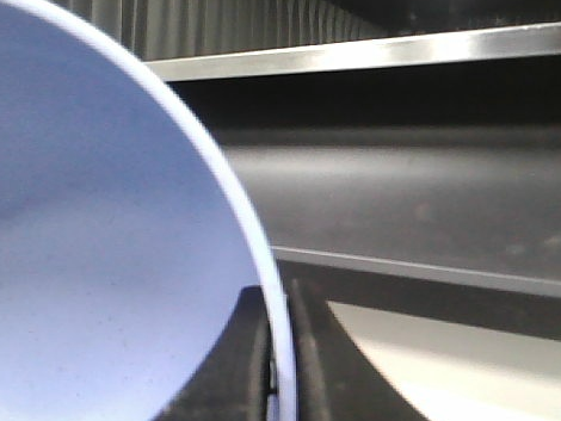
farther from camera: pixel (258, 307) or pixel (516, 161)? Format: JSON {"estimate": "pixel (516, 161)"}
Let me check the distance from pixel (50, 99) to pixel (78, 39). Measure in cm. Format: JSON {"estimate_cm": 3.5}
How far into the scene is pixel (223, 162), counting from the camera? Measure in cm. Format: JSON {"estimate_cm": 10.4}
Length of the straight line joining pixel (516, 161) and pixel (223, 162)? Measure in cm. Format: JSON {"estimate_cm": 24.6}
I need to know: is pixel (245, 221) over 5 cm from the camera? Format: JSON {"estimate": true}
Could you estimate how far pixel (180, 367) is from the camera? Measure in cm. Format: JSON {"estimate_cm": 15.0}
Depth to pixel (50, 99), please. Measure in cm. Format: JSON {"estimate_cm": 13.9}
